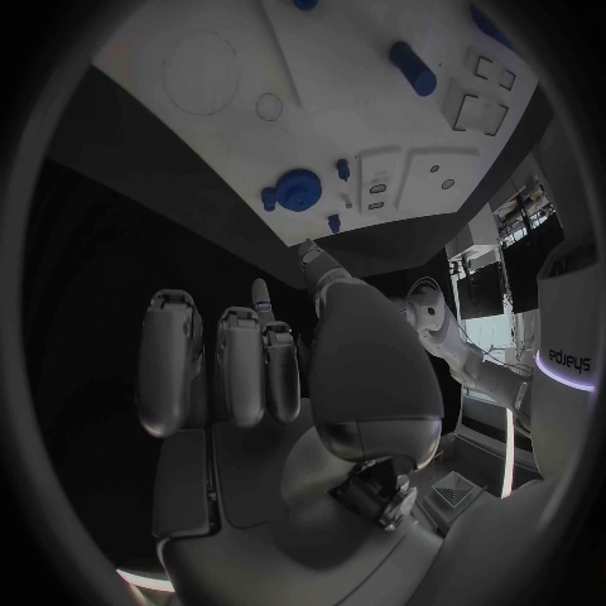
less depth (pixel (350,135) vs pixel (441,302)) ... pixel (350,135)
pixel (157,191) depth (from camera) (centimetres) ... 15.7
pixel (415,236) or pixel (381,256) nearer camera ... pixel (415,236)
